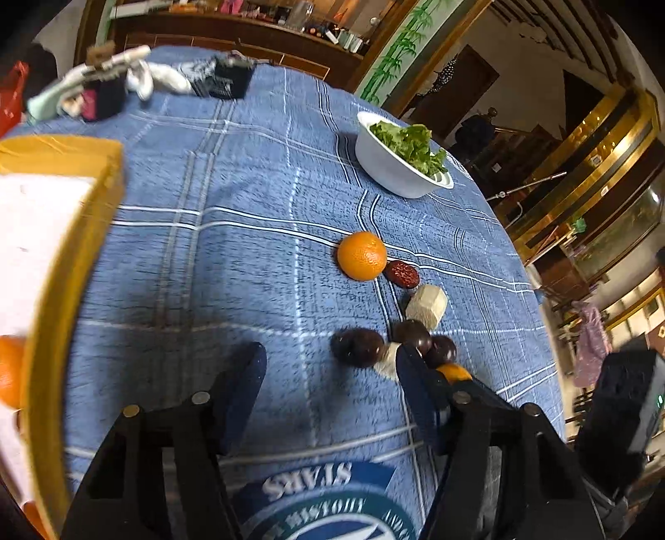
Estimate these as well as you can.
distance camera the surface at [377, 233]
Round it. 0.23 meters.
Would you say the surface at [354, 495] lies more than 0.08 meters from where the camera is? Yes.
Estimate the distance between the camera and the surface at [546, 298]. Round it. 1.83 meters.
